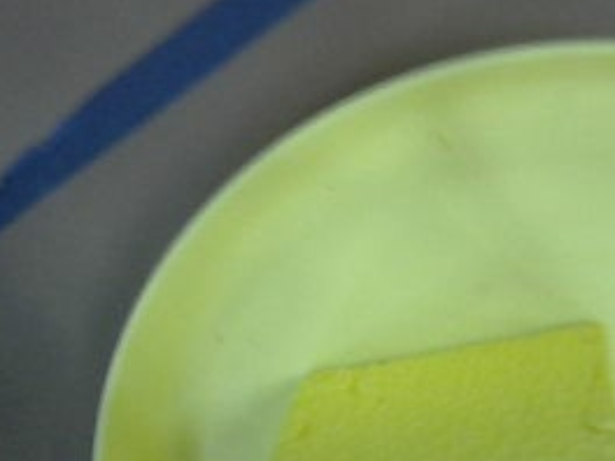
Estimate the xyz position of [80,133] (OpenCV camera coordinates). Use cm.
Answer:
(-4.3, -1.8, 21.0)

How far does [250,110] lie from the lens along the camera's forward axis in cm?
20.3

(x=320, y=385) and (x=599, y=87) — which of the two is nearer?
(x=599, y=87)

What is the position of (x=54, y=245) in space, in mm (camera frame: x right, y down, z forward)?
(-50, 3, 219)

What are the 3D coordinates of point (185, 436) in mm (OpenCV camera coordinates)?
(-25, 42, 220)

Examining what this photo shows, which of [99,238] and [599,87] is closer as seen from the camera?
[599,87]

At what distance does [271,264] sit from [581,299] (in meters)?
0.059

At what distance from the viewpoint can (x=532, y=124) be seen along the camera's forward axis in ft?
0.622

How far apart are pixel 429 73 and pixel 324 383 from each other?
0.207ft

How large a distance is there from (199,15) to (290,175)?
0.034 metres

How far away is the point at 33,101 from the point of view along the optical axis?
210 millimetres

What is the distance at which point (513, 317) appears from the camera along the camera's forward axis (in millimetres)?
202

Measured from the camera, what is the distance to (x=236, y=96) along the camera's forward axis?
203 millimetres

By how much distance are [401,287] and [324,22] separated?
0.051 meters

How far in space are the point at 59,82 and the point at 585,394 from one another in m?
0.113

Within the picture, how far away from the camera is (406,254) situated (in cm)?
20.1

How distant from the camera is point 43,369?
22.8 centimetres

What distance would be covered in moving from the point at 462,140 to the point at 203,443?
0.082m

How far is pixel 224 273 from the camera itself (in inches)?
8.13

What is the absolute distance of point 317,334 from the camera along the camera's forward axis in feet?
0.685
